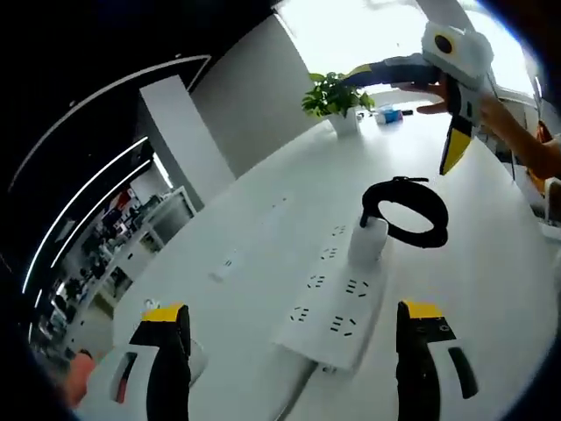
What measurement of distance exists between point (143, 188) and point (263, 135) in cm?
404.5

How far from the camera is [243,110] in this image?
2.590 metres

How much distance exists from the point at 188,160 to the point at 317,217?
98.21 inches

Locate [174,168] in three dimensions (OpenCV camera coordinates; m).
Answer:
(-1.660, -0.768, 2.241)

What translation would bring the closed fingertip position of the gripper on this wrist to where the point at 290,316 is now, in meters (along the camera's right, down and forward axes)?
(0.004, 0.055, 0.065)

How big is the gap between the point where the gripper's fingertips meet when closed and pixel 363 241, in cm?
9.6

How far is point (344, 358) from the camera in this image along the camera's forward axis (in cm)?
12.8

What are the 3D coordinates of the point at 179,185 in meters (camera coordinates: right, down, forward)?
(-1.720, -0.568, 2.494)

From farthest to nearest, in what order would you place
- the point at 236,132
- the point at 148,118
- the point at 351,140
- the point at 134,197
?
the point at 134,197, the point at 236,132, the point at 148,118, the point at 351,140

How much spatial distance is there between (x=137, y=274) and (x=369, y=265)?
7.197 feet

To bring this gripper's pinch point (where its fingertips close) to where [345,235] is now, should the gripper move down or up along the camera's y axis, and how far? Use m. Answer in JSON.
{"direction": "up", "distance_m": 0.032}

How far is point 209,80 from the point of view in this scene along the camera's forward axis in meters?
2.377

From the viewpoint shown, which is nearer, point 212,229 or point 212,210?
point 212,229

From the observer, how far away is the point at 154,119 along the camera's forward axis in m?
1.726

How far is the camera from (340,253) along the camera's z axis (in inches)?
8.84

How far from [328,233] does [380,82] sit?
25.4 cm

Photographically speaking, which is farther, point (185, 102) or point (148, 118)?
point (185, 102)

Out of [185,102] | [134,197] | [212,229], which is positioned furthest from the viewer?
[134,197]

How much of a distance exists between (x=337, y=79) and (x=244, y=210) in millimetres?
750

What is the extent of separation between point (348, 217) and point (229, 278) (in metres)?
0.255

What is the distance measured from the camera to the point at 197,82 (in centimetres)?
248.3

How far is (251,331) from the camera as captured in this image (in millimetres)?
220

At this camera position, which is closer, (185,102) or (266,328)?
(266,328)

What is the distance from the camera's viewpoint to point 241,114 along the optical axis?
2.658 metres

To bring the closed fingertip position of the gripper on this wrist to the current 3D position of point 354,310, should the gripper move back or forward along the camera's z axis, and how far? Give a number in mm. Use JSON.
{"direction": "forward", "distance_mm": 37}

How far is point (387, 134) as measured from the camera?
607mm

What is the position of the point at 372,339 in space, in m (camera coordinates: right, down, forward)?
(0.085, 0.121, 0.149)
